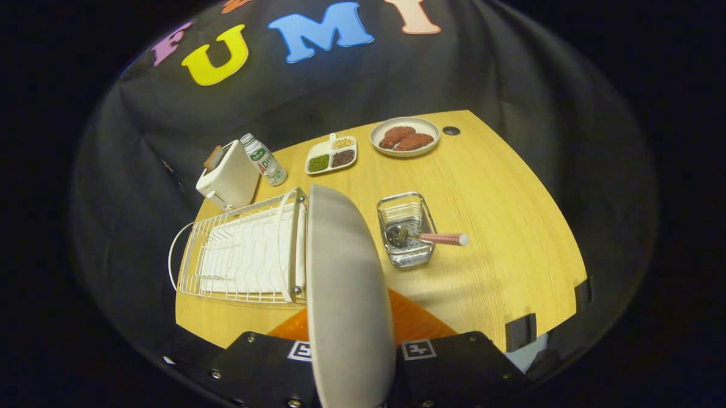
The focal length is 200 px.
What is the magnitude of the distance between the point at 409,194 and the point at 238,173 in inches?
19.10

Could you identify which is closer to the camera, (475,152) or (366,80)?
(475,152)

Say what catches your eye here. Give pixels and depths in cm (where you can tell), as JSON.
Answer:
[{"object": "pale grey round ceramic plate", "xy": [344, 291]}, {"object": "white wire dish rack", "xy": [241, 254]}, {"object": "small steel mesh basket", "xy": [406, 229]}, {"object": "pink-striped handle", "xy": [433, 237]}, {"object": "cream toaster", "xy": [228, 176], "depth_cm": 45.5}, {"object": "yellow wooden table", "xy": [506, 229], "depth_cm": 30.2}]

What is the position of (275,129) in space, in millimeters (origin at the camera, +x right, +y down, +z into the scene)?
(-354, -352, 706)

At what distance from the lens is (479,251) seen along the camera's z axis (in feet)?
0.970

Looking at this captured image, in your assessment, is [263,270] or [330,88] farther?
[330,88]

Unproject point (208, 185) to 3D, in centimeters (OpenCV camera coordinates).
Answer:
(-41.5, -6.2, 42.1)

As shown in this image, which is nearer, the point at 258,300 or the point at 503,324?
the point at 503,324

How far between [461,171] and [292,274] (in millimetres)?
419

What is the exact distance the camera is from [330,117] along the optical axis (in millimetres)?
718

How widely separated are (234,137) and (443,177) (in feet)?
2.672

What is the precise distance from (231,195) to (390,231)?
0.444 metres

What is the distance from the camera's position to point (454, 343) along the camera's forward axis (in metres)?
0.058

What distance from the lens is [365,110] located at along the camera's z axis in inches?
28.20

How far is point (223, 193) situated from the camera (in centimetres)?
45.4

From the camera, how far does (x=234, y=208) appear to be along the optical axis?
1.653 ft

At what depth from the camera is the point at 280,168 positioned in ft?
1.784

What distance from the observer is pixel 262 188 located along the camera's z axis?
1.892 ft
